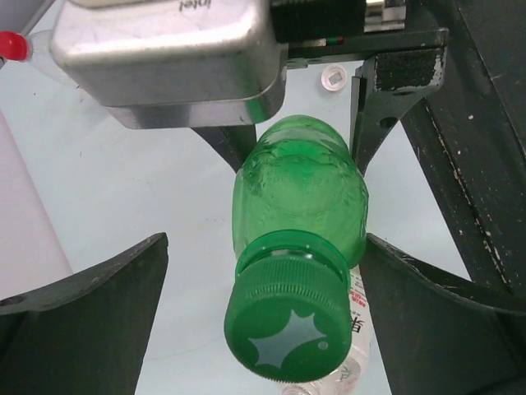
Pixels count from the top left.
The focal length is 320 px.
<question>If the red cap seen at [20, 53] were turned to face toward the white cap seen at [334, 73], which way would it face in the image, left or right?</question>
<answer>right</answer>
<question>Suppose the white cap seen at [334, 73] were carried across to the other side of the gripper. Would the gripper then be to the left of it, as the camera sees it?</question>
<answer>no</answer>
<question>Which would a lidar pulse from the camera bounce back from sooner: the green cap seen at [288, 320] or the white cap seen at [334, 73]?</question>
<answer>the green cap</answer>
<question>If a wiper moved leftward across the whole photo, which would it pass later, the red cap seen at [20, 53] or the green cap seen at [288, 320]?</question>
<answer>the red cap</answer>
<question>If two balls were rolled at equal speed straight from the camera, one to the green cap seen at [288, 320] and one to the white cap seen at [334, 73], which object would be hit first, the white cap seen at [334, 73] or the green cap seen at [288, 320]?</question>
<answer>the green cap</answer>
